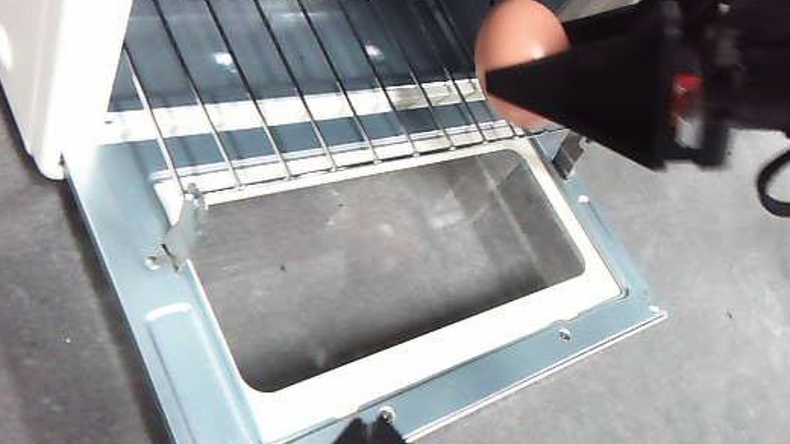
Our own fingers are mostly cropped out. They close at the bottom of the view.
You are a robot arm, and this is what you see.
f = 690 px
<question>how much do i slide the jaws over and up or down so they're lined up on the egg</question>
<answer>Slide 2.8 inches to the right and 2.5 inches up.</answer>
<question>how far till the fingertips are even with the egg</question>
<answer>9.5 inches or so.</answer>
